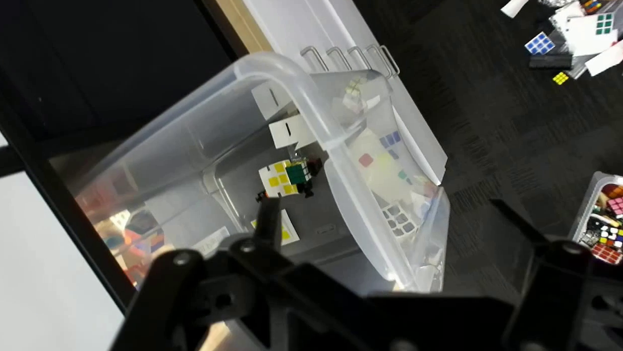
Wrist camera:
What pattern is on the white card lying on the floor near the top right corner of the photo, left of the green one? It has a grid of blue squares.
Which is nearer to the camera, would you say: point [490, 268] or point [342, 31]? Point [342, 31].
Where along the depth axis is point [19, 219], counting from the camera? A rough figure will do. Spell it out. Eleven inches.
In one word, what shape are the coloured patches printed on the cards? Square
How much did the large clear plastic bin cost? The photo doesn't show the bin's price, so I can't tell.
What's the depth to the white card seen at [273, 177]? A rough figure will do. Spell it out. Twenty-two inches.
